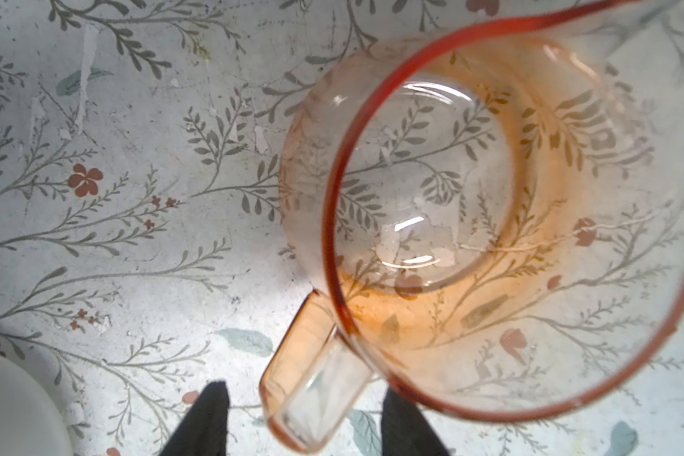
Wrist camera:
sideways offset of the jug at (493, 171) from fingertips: Right 8.0 cm
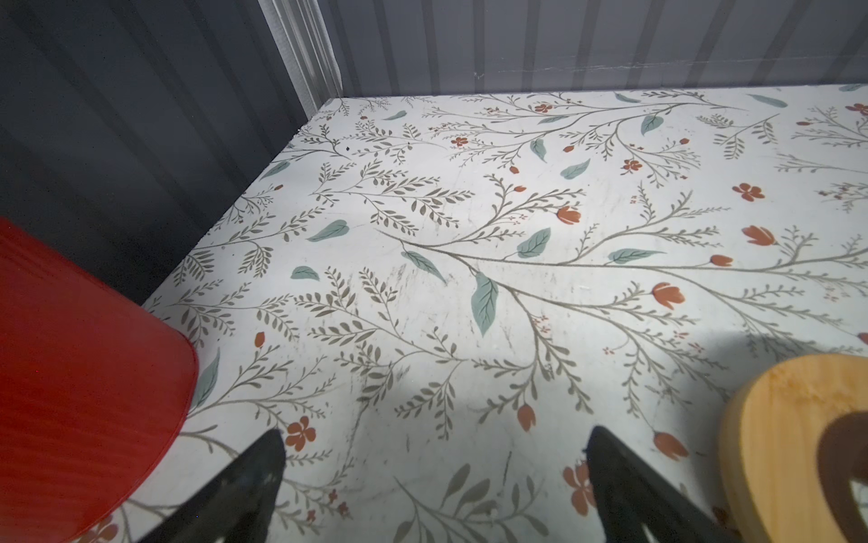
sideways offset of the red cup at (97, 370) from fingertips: Left 13.8 cm
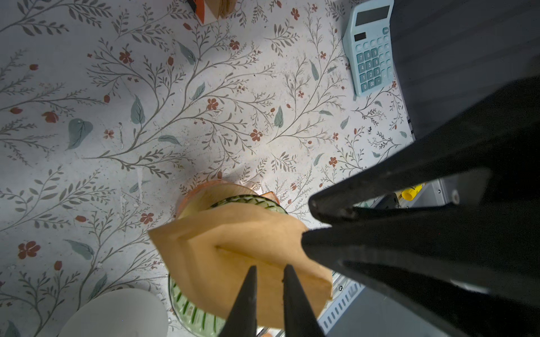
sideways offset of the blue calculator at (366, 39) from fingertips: Right 18.9 cm
